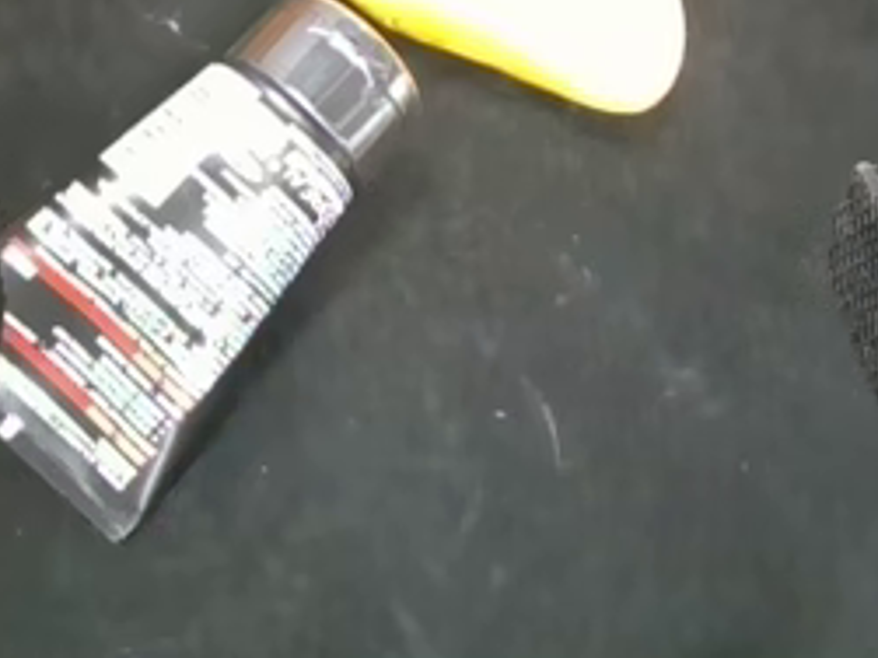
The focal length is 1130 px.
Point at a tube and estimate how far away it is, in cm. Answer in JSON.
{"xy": [162, 250], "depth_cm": 26.3}
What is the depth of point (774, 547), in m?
0.310
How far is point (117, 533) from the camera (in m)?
0.261
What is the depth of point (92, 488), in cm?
26.1
